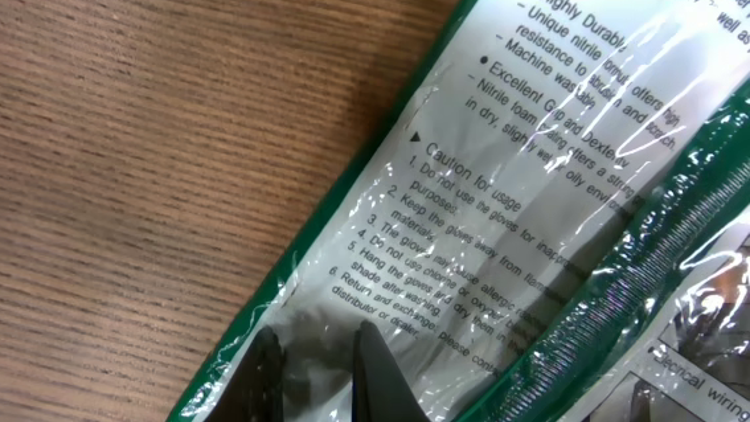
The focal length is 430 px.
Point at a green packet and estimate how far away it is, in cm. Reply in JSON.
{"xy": [583, 65], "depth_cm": 9.0}
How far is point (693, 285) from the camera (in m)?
0.10
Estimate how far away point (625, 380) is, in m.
0.10
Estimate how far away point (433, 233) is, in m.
0.10
